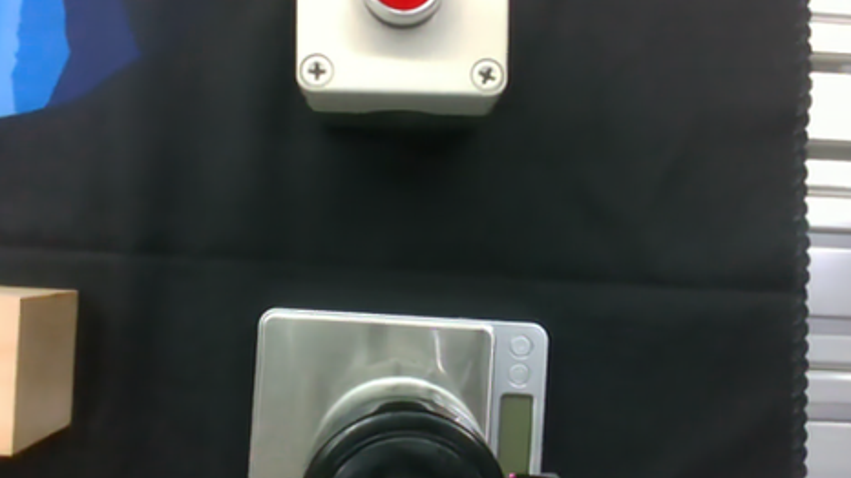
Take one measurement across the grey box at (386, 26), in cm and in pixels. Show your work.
Physical size ≈ 7.4 cm
Edge pixels: (296, 26), (508, 26)
Size in the image = 508 - 296 = 212 px
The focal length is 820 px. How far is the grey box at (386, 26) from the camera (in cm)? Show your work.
Depth = focal length × physical size / size in the image = 820 × 7.4 / 212 = 28.6 cm
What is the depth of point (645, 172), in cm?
37.8
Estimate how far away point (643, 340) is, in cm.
37.7
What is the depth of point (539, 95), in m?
0.376
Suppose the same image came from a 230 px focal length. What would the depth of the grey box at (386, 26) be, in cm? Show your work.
Depth = focal length × physical size / size in the image = 230 × 7.4 / 212 = 8.0 cm
